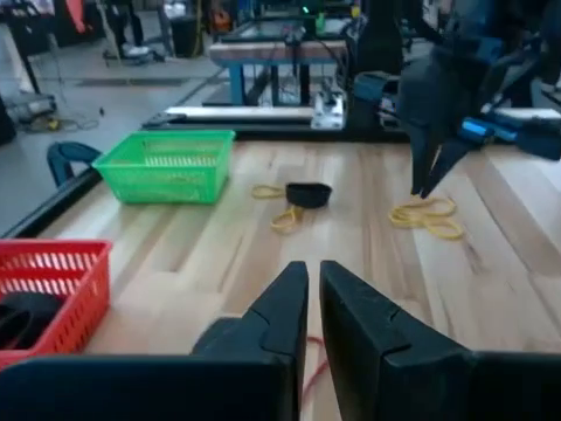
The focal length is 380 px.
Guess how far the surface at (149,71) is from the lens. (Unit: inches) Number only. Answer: 201.3
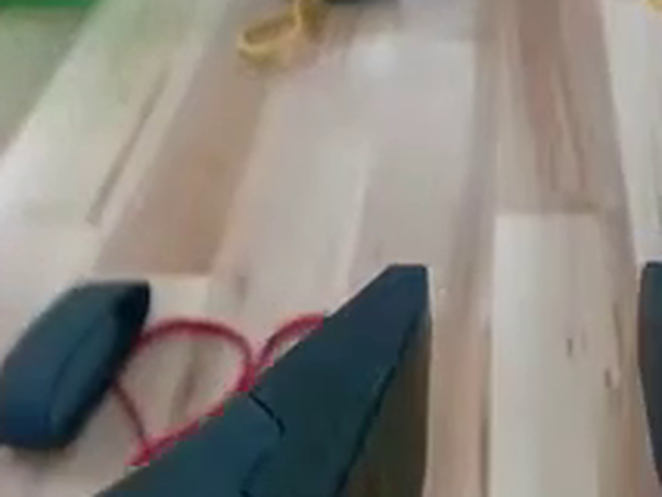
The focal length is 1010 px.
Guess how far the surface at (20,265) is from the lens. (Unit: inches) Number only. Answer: 13.2
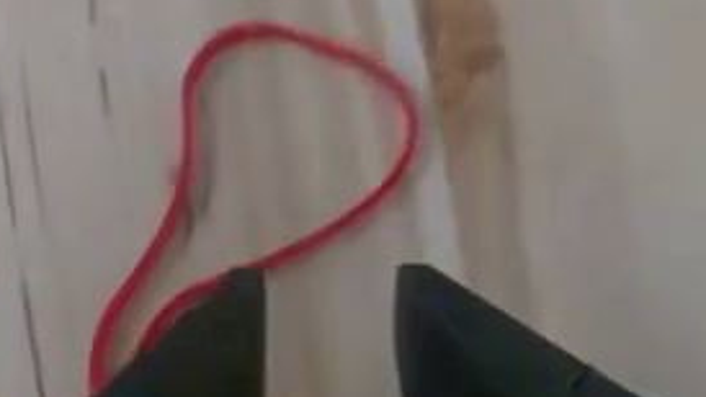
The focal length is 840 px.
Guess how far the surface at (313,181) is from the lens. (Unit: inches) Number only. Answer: 6.3
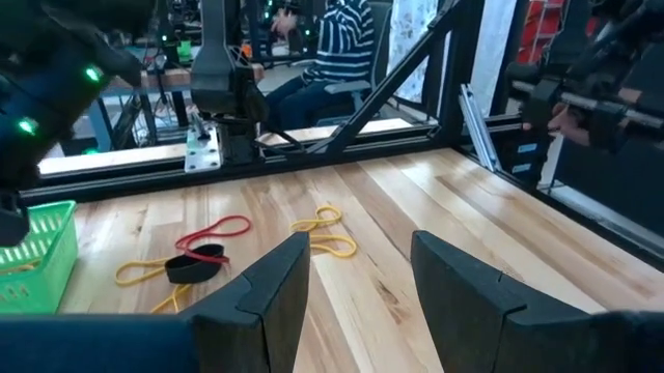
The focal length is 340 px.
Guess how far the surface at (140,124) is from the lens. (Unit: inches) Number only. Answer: 83.8
